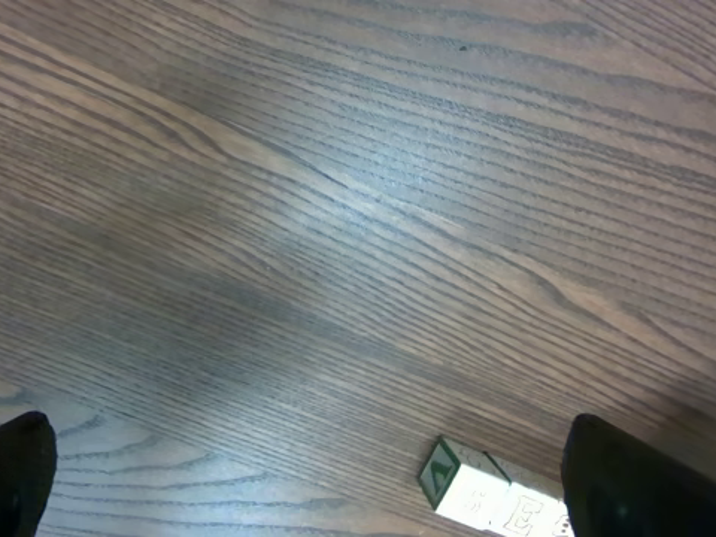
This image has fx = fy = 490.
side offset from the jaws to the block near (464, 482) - Right by 8.3 centimetres.
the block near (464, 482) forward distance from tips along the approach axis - 10.1 centimetres.
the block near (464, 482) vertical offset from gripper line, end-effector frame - Down by 13.2 centimetres.
